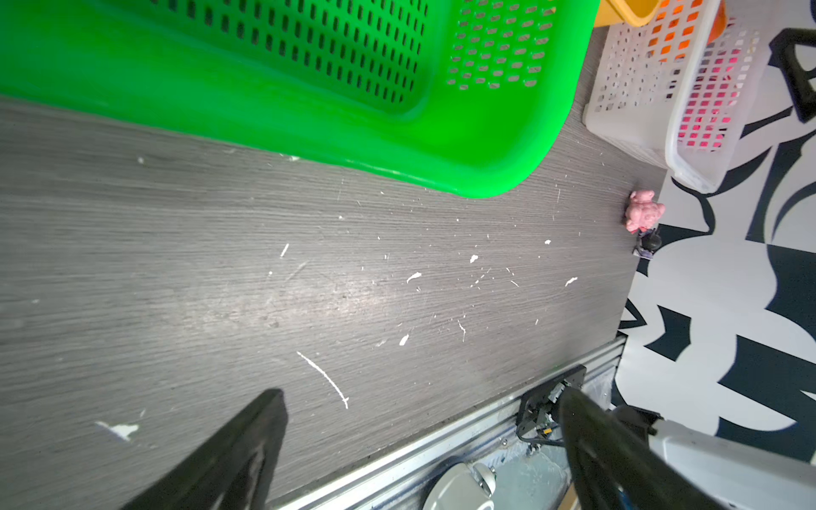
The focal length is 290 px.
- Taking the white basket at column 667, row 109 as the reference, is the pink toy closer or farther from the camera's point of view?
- farther
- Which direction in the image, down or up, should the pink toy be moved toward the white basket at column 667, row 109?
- up
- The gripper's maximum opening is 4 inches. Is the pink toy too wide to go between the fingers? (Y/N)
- N
